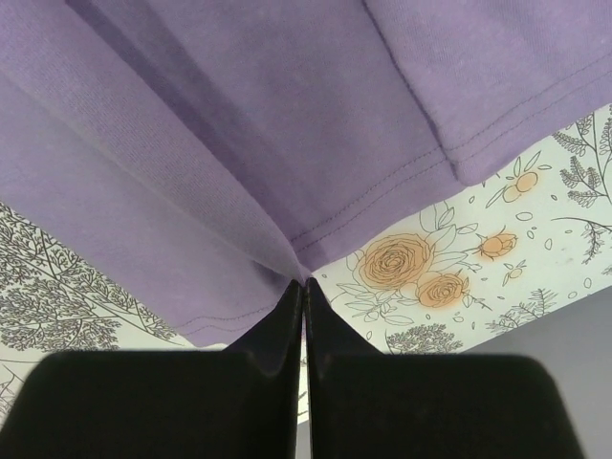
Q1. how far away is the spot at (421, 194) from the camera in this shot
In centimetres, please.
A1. 16 centimetres

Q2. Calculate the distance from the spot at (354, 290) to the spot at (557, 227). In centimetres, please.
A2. 11 centimetres

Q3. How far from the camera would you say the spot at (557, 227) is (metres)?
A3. 0.19 metres

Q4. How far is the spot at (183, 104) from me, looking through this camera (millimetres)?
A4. 126 millimetres

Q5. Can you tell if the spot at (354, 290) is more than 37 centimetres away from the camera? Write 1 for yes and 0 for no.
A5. 0

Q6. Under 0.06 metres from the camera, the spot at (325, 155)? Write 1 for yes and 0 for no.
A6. 0

